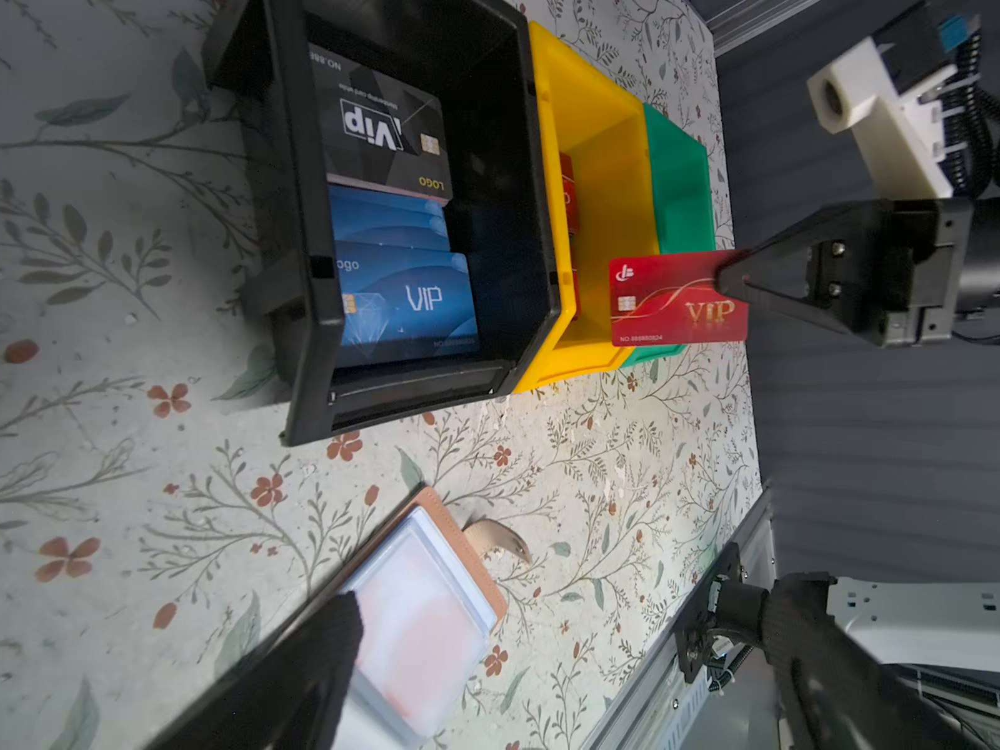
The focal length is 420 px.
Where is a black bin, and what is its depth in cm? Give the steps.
Pixel: (451, 48)
Edge pixels: (257, 223), (543, 175)
Size in the image = √((543 − 257)² + (223 − 175)²) = 290 px
Actual size ≈ 13.2 cm
Distance from the camera = focal length × actual size ÷ size in the image = 420 × 13.2 ÷ 290 = 19.1 cm
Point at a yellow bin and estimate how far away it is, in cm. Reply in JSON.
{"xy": [592, 118], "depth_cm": 29.3}
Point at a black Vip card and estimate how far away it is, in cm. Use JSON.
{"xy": [380, 118], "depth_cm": 21.1}
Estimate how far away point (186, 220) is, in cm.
16.8
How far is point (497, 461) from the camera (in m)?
0.28
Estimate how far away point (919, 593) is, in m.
0.40
